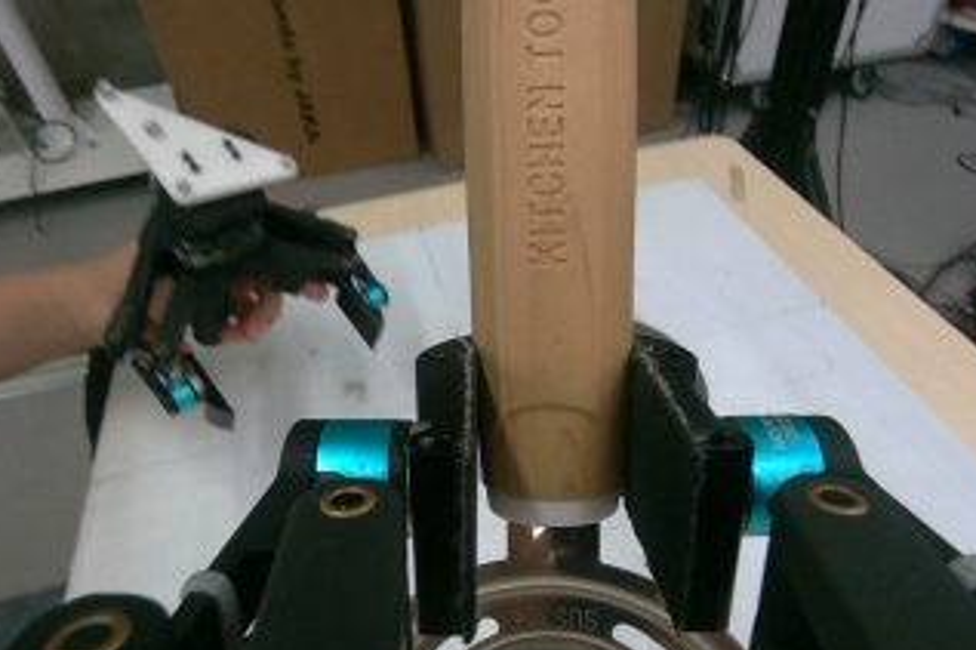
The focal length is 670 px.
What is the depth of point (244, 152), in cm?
33.0
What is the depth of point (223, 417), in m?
0.326
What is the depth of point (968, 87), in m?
2.076
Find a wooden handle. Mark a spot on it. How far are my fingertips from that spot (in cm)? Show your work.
Where the fingertips would meet: pixel (532, 408), depth ≈ 11.2 cm
Wooden handle: pixel (549, 81), depth ≈ 9.1 cm
Ahead = object depth - fingertip depth = 9.1 - 11.2 = -2.1 cm
Right of the fingertips ≈ 0.1 cm
Down from the fingertips ≈ -4.6 cm
Total distance = √(ahead² + right² + down²) = √((-2.1)² + 0.1² + (-4.6)²) = 5.1 cm
